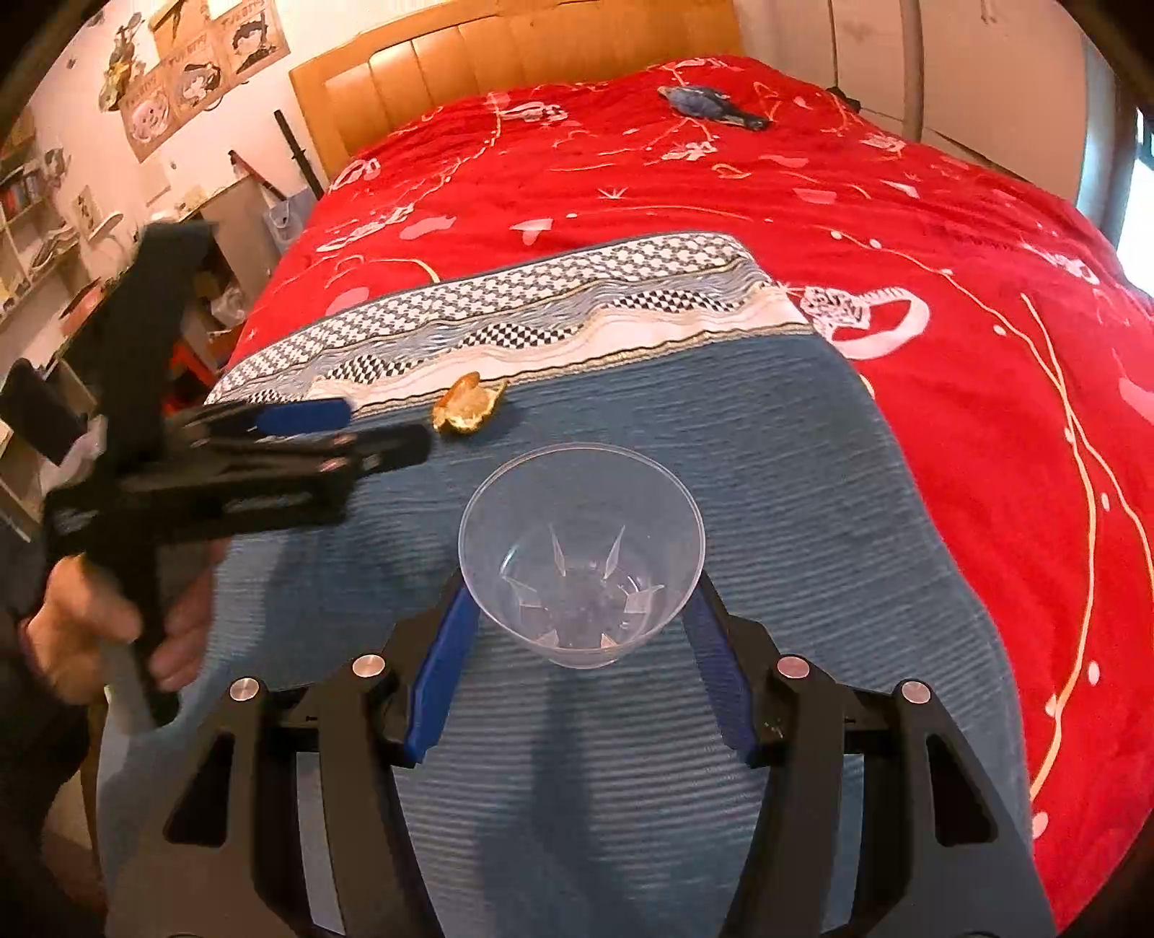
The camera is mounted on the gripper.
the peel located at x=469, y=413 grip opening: 3.8 cm
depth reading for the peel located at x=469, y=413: 24.6 cm
